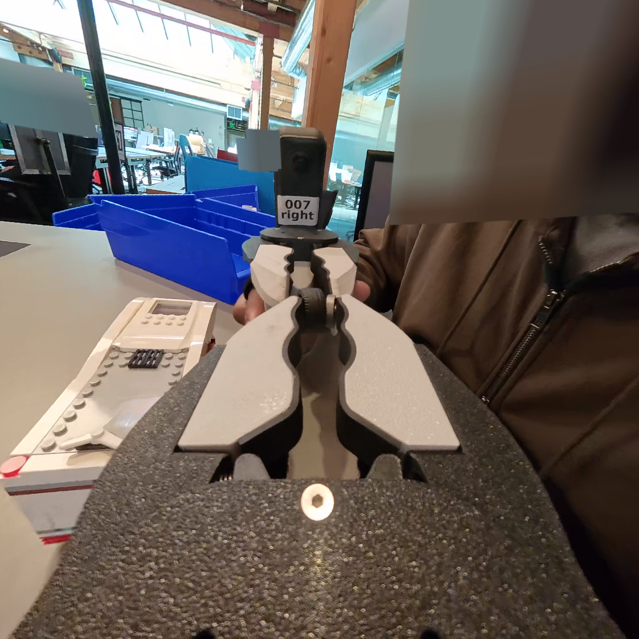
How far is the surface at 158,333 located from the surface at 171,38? Close to 711.6 centimeters.
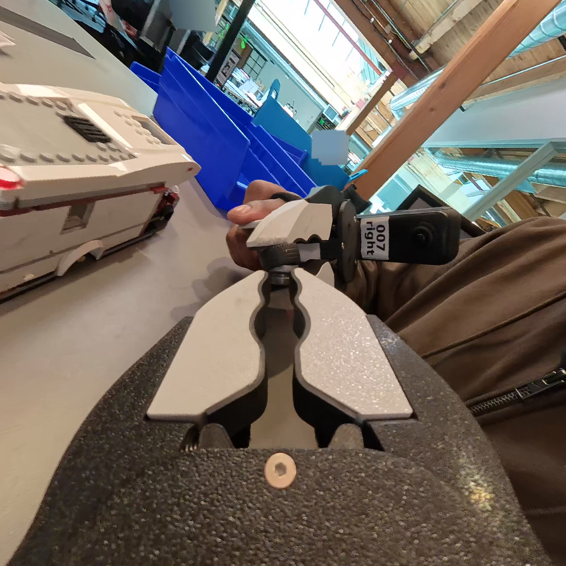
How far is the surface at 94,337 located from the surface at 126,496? Close to 13.2 centimeters.
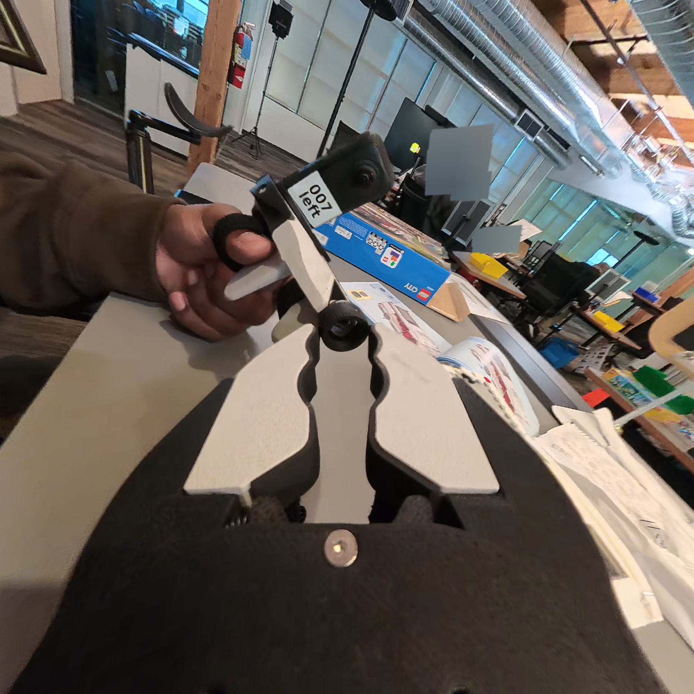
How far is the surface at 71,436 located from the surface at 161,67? Close to 401.8 centimeters.
